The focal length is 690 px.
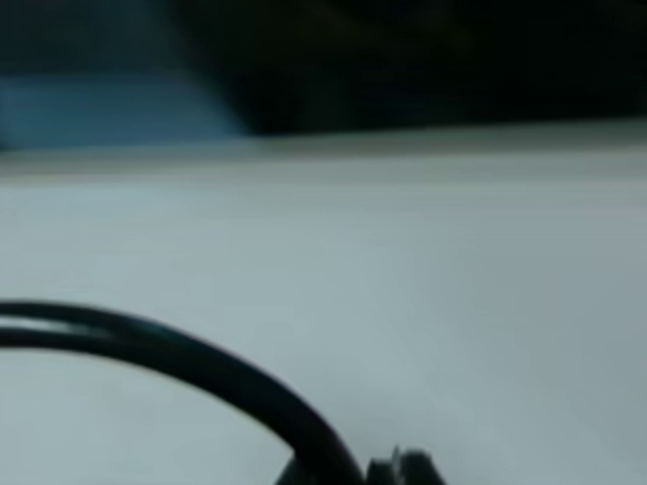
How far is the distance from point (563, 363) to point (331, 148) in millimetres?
273

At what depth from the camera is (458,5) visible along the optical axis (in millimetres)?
505

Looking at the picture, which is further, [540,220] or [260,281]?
[260,281]

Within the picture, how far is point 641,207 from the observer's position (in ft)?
1.66

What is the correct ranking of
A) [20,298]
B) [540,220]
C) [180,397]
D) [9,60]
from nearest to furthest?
[540,220] < [9,60] < [20,298] < [180,397]

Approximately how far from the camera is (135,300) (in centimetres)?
59.1

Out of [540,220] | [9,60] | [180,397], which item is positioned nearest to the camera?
[540,220]

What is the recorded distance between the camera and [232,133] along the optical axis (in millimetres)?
566

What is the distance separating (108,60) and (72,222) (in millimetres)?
132

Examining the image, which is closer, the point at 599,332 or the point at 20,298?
the point at 599,332

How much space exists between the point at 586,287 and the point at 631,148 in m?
0.12

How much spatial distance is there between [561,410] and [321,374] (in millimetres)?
219

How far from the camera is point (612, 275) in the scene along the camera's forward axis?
0.54 m

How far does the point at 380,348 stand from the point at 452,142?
0.19m

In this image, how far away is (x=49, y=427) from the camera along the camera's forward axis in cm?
67.8

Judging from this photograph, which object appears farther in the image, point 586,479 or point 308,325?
point 586,479

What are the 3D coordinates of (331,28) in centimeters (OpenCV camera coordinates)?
(0.7, -16.2, 52.2)

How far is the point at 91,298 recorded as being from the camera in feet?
1.95

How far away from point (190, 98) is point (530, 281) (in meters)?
0.31

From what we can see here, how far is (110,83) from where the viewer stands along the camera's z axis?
55.6 centimetres

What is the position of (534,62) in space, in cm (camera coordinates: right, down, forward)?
(16.2, -13.8, 51.8)

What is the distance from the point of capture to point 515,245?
1.734 feet

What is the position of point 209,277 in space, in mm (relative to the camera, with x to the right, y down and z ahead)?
(-93, 29, 571)
